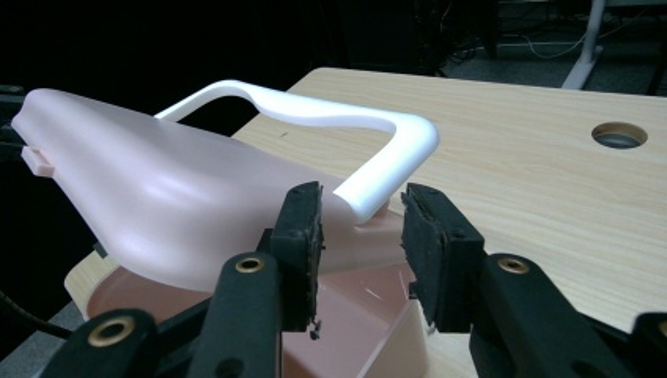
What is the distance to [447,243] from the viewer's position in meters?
0.07

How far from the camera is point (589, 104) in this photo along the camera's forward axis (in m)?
0.43

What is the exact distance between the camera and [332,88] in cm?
65.0

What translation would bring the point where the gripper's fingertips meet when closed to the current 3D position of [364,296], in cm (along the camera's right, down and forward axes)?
(2.1, 9.1, 20.3)

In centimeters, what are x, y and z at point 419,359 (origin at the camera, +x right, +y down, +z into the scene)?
(6.2, 12.2, 24.4)

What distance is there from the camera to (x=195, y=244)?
9.1 centimetres

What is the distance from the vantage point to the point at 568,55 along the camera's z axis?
5.180ft

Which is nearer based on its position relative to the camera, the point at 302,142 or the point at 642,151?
the point at 642,151

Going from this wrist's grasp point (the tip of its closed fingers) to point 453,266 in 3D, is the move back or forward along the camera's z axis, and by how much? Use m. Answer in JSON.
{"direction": "back", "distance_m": 0.038}

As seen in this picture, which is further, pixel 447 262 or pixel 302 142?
pixel 302 142

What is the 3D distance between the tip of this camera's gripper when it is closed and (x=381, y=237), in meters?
0.03

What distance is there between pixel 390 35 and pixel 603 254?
1.51 metres

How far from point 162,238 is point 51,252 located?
1234mm

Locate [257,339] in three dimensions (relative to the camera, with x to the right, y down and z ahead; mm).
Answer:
(-11, 23, 52)

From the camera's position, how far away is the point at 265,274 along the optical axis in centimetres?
6.7

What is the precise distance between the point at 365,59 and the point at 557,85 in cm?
87.0

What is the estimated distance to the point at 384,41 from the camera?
162.4 centimetres

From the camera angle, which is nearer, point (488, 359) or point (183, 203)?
point (488, 359)

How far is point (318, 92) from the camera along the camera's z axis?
25.95 inches

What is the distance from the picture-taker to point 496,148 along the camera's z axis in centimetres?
42.5

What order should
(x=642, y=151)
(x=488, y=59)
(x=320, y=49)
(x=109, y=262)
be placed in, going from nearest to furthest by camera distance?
(x=642, y=151), (x=109, y=262), (x=320, y=49), (x=488, y=59)

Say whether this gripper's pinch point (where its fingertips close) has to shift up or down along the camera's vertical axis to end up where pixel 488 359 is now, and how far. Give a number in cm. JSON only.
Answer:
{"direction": "down", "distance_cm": 2.6}

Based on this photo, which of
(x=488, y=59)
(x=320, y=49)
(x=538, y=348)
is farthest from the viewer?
(x=488, y=59)

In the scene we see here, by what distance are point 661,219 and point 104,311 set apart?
0.48 m

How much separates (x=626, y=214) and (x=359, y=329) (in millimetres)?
273

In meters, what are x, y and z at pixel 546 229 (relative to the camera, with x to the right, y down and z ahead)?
(0.209, 0.039, 0.331)

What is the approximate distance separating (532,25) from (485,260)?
7.371ft
